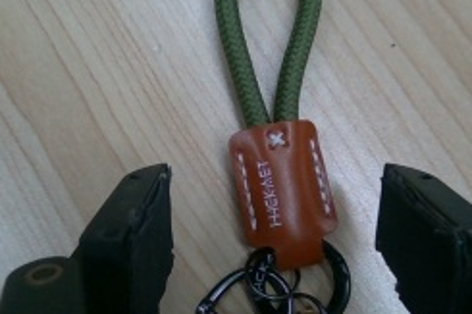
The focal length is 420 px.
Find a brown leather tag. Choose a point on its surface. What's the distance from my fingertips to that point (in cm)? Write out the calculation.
Where the fingertips would meet: at (273, 195), depth: about 11.2 cm
Brown leather tag: at (282, 182), depth: about 11.3 cm
Forward = object depth - fingertip depth = 11.3 - 11.2 = 0.1 cm
Right of the fingertips: about 0.2 cm
Down from the fingertips: about -0.4 cm
Straight-line distance = sqrt(forward^2 + right^2 + down^2) = sqrt(0.1^2 + 0.2^2 + (-0.4)^2) = 0.5 cm
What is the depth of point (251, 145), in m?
0.115
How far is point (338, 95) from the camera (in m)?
0.129
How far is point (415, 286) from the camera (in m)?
0.080
